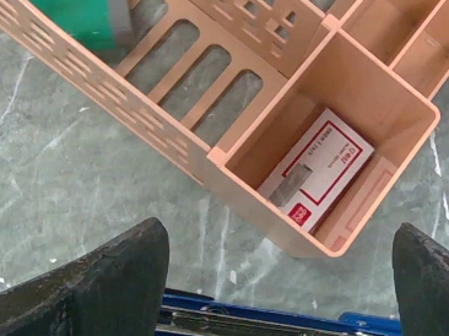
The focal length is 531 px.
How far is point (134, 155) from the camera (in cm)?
29.7
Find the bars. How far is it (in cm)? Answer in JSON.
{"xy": [273, 331], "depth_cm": 28.1}
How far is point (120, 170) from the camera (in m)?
0.29
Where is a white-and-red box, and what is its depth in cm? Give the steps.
Location: (315, 170)
Edges: (290, 148), (342, 191)
Span in pixels = √((342 - 290)² + (191 - 148)²) = 67 px
Real span ≈ 3.8 cm
Distance from the camera = focal length · real span / span in pixels = 531 · 3.8 / 67 = 30.1 cm
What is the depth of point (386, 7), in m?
0.33
